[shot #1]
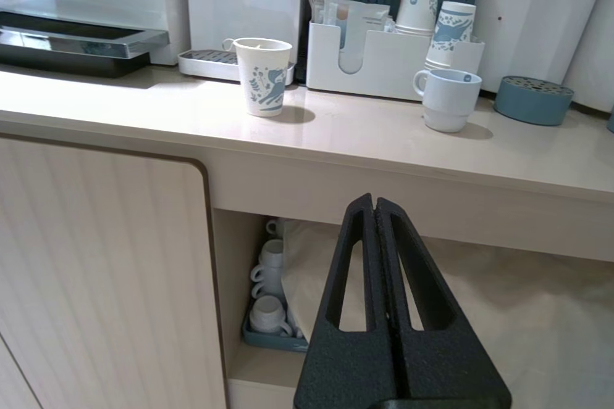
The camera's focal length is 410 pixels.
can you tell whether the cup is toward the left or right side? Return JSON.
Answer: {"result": "right"}
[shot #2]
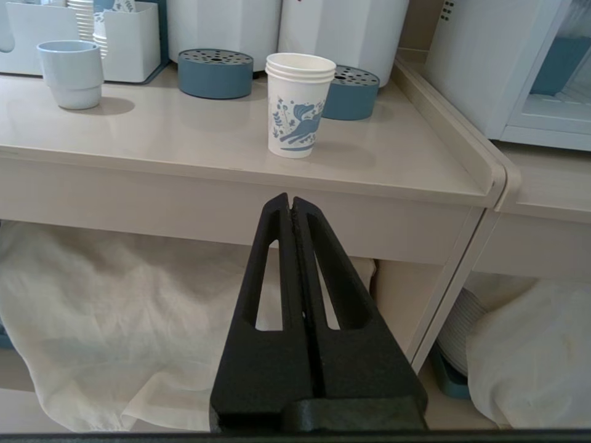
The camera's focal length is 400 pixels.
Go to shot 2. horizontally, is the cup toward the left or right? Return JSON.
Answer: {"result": "left"}
